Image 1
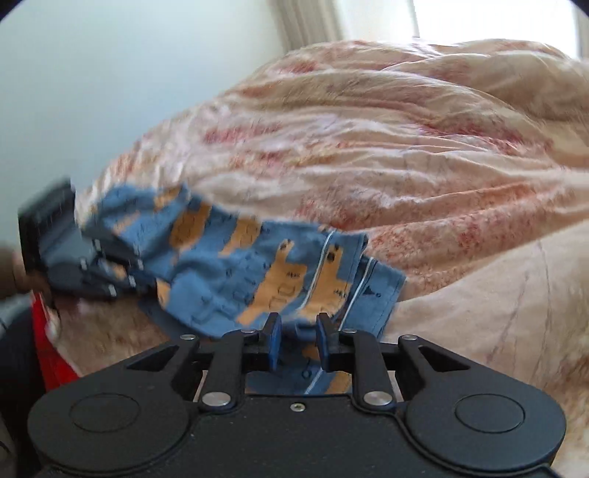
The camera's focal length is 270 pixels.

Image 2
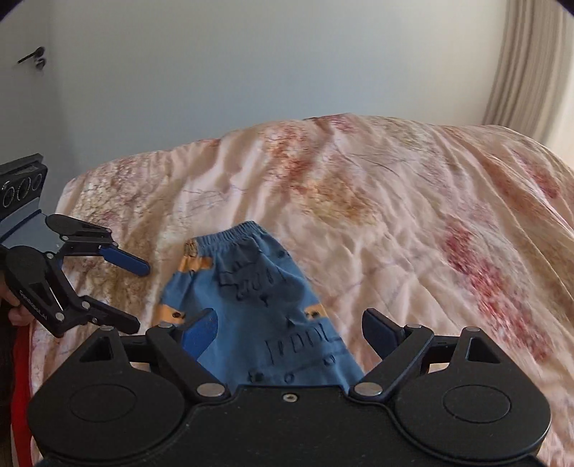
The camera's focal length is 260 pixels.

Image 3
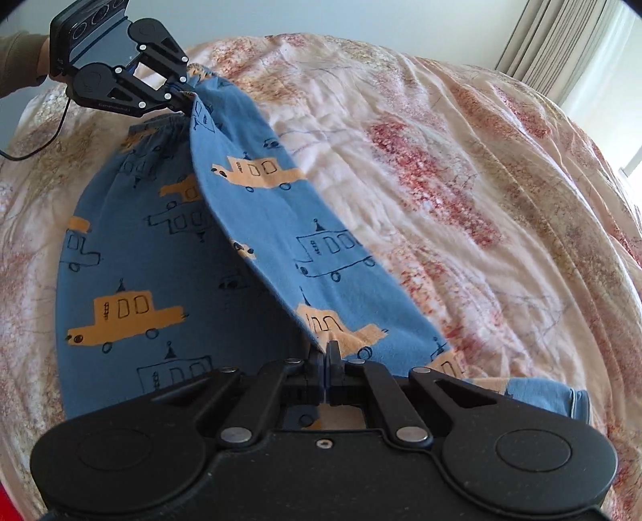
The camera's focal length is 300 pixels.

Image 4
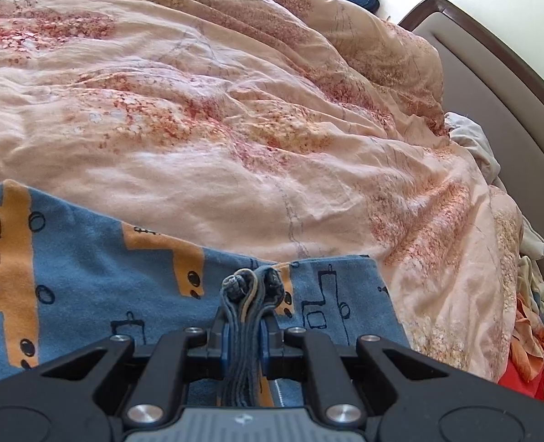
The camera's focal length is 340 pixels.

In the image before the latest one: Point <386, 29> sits 129 cm from the camera.
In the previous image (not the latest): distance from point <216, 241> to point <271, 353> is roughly 11 cm
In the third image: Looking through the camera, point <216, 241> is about 25 cm away.
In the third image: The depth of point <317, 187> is 31 cm.
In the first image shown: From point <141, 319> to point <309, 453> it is 30 cm.
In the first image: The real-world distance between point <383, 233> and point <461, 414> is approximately 21 cm.
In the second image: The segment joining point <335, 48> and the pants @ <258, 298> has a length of 146 cm.
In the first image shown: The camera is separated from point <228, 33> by 177 cm.
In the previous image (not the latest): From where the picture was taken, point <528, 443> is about 5 cm away.
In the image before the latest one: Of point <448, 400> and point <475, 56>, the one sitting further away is point <475, 56>.
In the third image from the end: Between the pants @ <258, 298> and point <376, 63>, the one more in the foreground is the pants @ <258, 298>.
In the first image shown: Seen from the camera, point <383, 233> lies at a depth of 24 cm.
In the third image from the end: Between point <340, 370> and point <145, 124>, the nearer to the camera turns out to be point <340, 370>.
